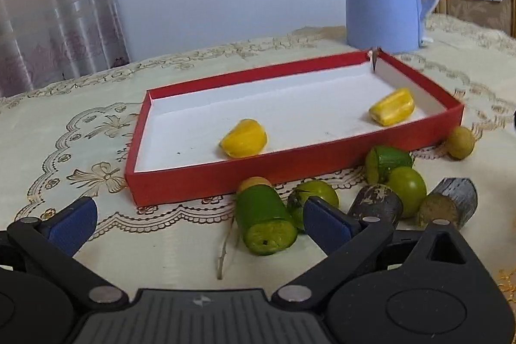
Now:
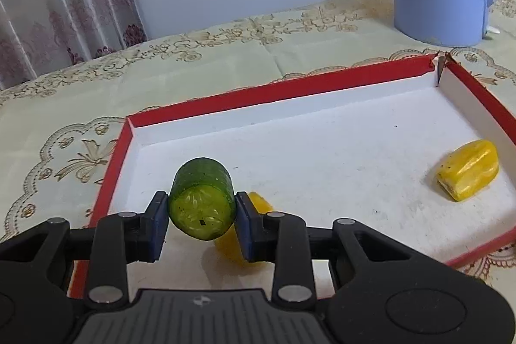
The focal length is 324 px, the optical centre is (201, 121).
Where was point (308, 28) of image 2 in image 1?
[278, 47]
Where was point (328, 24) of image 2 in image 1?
[293, 44]
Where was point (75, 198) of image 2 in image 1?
[106, 146]
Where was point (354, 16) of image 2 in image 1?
[315, 38]
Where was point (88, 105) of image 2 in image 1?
[104, 97]
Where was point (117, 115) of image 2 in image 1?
[131, 101]
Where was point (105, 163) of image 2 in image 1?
[129, 124]
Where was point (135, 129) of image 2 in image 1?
[153, 101]
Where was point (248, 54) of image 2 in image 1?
[231, 63]
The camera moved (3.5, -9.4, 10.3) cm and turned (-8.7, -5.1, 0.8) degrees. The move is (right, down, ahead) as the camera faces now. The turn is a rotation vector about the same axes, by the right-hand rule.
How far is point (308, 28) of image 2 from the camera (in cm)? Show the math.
In image 1: (278, 47)
Lens distortion: too large to triangulate
Depth: about 45.2 cm
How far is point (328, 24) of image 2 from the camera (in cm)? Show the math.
In image 1: (293, 44)
Lens distortion: too large to triangulate
Depth: about 45.0 cm
